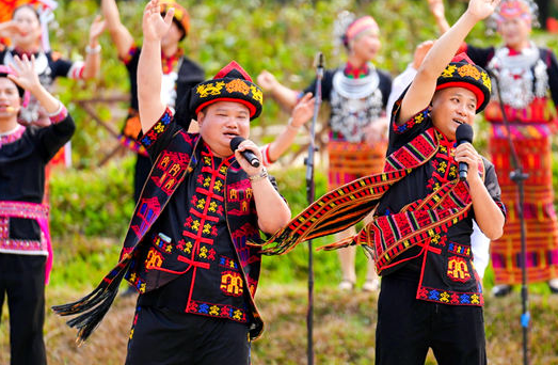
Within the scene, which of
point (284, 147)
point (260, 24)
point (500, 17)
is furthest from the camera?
point (260, 24)

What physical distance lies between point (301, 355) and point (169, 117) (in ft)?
28.4

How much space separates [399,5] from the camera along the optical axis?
3619 cm

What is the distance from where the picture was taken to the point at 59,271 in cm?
2277

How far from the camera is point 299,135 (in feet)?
87.4

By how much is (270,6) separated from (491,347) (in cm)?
1672

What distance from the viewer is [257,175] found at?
432 inches

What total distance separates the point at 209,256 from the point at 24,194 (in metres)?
4.47

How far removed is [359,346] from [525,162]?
1.90 m

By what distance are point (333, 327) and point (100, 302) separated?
8372 mm

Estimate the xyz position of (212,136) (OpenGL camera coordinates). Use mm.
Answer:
(-284, 200, -11369)

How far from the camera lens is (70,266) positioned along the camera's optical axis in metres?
22.9

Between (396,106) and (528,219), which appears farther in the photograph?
(528,219)

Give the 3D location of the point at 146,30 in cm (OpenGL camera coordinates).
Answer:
(-57, 66, -1141)

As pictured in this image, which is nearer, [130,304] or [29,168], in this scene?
[29,168]

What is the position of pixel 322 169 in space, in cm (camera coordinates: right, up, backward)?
(41, 12, -2472)

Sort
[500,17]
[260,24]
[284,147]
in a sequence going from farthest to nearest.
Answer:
[260,24]
[500,17]
[284,147]

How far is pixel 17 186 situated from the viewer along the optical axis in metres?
15.5

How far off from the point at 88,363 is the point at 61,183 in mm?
4512

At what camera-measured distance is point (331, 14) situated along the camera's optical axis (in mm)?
33774

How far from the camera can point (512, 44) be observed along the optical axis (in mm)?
19355

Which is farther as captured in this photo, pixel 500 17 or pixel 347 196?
pixel 500 17

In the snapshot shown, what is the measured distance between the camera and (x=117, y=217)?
78.8 ft
